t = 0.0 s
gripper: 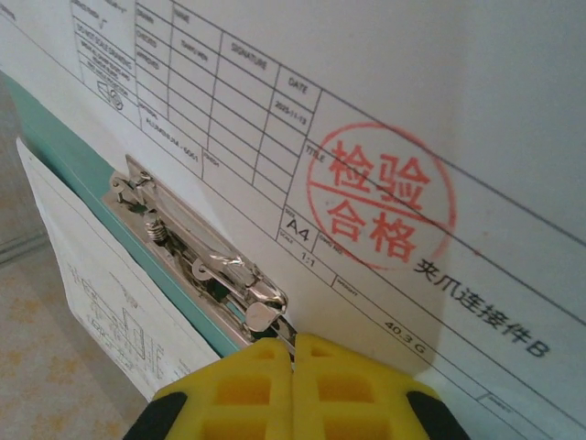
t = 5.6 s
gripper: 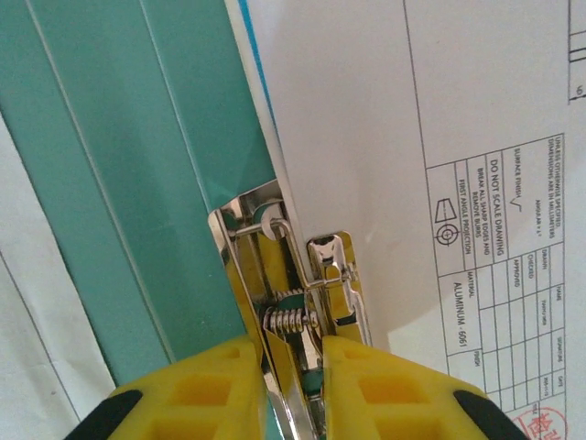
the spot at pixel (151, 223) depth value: 7.9 centimeters.
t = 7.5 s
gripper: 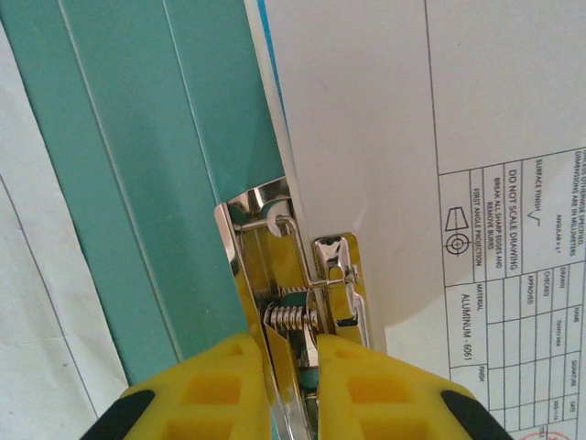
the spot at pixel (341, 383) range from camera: 6.6 centimeters.
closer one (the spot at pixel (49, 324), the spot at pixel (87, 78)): The spot at pixel (87, 78).
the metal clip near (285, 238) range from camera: 7.8 centimeters.
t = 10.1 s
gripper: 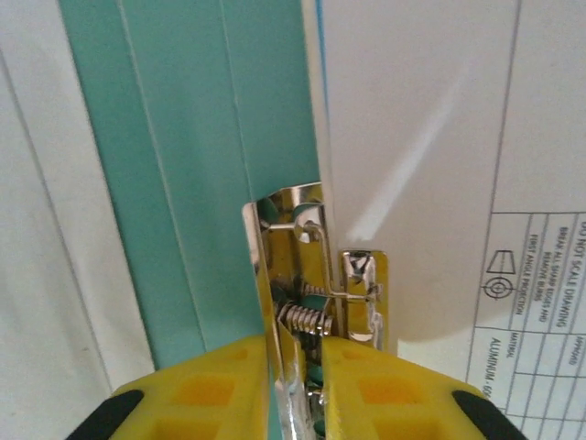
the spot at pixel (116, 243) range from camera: 9.4 centimeters.
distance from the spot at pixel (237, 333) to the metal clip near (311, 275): 3.2 centimeters.
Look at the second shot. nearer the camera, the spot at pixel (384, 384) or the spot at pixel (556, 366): The spot at pixel (384, 384).
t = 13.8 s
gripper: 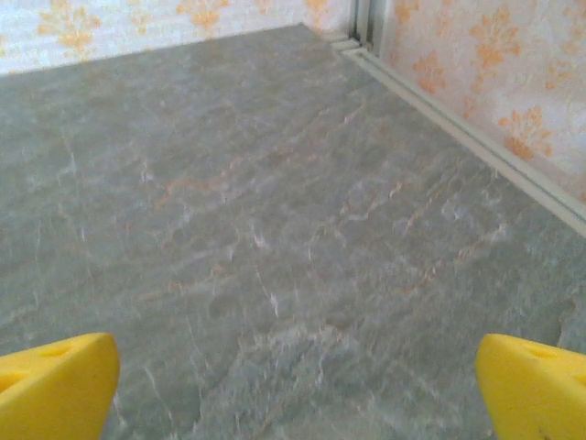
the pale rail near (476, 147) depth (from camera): 25.9 centimeters.
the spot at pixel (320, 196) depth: 22.8 centimeters.
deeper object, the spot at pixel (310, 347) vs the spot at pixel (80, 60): The spot at pixel (80, 60).
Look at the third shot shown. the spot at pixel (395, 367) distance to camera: 7.2 centimeters.
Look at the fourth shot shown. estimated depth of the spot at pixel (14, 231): 9.7 centimeters.
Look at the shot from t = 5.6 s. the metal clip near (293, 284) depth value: 8.1 centimeters.
